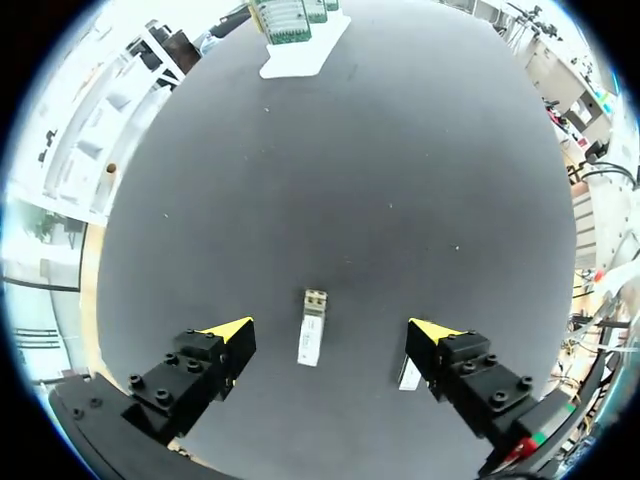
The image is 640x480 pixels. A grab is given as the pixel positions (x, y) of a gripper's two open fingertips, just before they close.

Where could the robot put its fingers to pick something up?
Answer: [[288, 324], [338, 333]]

